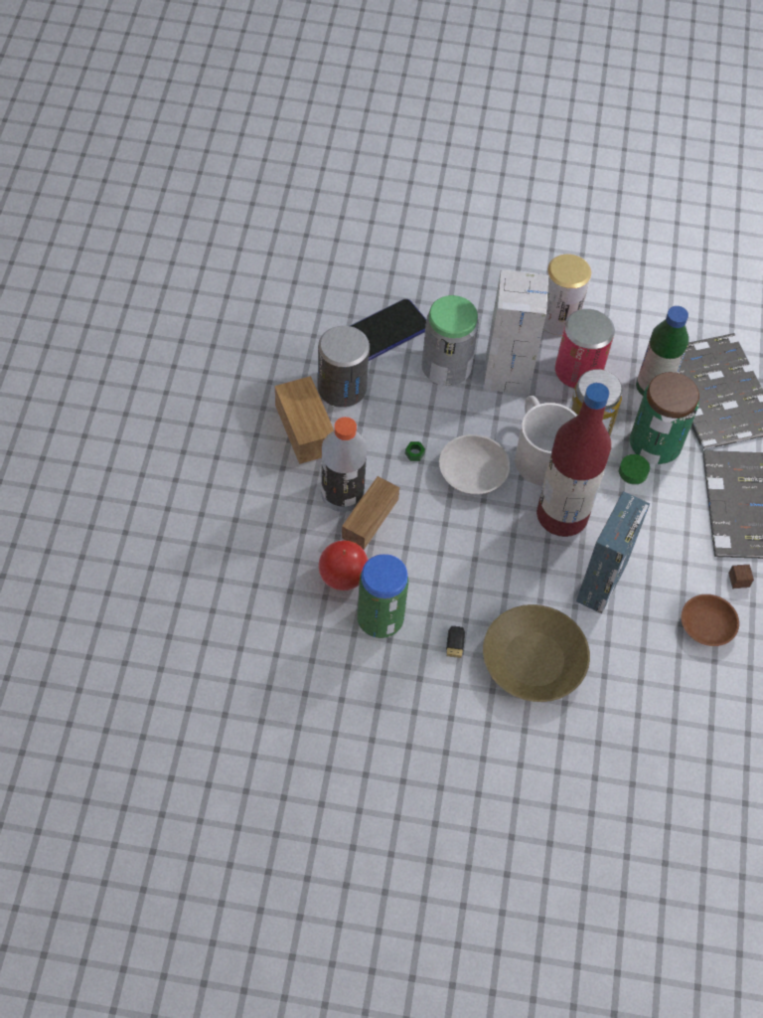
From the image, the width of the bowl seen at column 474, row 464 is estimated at 0.10m.
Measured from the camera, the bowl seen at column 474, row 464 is 2.21m away.
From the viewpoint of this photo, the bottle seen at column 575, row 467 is 2.00m away.
